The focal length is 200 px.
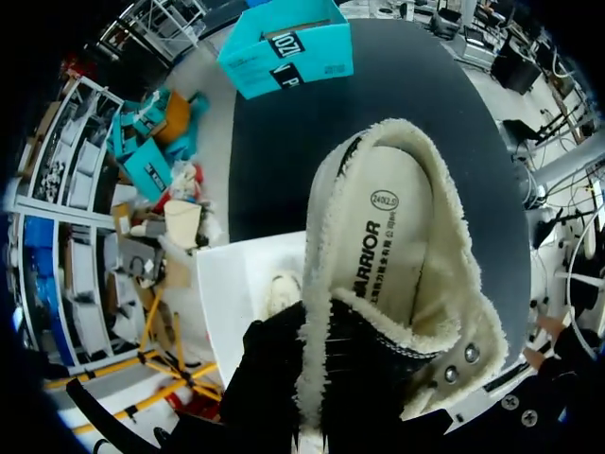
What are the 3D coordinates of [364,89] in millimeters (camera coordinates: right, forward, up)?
(131, 367, 336)

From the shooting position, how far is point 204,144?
1255 millimetres

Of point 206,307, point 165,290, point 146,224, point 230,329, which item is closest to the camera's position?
point 206,307

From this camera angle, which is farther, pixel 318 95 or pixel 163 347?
pixel 163 347

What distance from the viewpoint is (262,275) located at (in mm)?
364

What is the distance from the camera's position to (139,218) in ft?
3.88

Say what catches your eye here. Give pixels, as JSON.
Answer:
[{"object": "shoe", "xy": [397, 246]}]

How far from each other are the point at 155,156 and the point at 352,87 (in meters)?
1.33

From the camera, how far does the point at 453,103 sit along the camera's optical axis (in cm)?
32.1

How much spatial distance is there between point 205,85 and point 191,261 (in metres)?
1.60

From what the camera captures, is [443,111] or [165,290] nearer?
[443,111]

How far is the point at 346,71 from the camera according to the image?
359 mm

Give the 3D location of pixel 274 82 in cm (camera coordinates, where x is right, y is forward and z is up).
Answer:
(-8.2, 38.0, 36.3)

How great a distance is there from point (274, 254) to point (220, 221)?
0.93 metres

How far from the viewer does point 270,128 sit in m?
0.40

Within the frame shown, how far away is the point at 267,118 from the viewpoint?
40.4 cm

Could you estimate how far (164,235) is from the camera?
1.11 metres

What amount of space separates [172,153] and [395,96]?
61.44 inches
